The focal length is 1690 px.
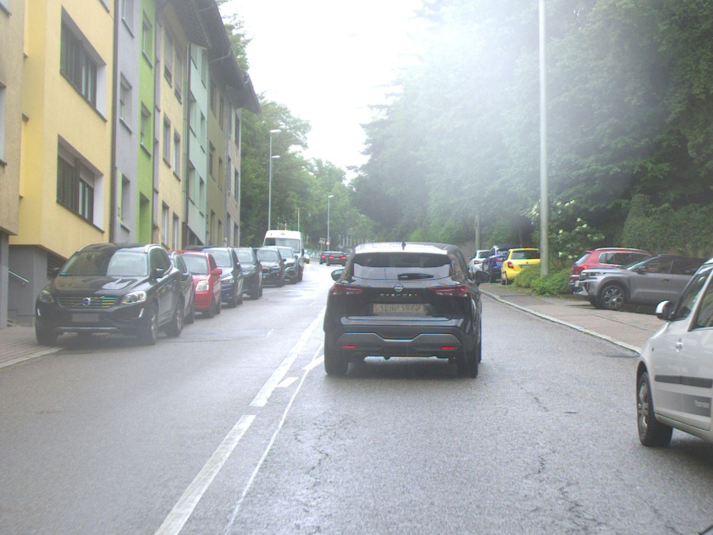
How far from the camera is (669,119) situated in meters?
56.5

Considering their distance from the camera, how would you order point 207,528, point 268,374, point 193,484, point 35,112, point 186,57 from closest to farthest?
point 207,528, point 193,484, point 268,374, point 35,112, point 186,57

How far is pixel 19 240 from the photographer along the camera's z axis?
104ft

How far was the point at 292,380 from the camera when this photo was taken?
758 inches

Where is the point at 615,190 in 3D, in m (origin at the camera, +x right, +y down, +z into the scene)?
(8.68, -2.56, 56.60)

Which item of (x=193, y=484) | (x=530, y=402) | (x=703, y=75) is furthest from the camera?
(x=703, y=75)

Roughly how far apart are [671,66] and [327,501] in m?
48.5

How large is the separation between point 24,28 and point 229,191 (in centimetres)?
4135

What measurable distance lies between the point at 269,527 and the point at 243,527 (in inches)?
5.5

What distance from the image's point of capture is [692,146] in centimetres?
5674

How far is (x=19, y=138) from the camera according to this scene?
102 ft

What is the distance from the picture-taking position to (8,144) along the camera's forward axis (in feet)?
102

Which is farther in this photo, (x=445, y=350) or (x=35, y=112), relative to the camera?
(x=35, y=112)

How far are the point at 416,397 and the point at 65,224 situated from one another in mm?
18281

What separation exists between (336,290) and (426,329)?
110 cm

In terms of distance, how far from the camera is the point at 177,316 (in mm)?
28429

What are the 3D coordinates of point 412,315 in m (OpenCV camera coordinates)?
(0.63, 0.54, 19.04)

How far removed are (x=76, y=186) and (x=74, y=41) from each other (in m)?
3.61

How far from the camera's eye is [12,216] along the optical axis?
30397mm

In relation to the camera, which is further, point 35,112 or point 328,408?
point 35,112

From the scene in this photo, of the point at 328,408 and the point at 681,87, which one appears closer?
the point at 328,408

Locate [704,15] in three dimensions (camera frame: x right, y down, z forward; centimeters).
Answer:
(1103, -793, 5348)

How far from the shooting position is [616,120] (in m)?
56.7
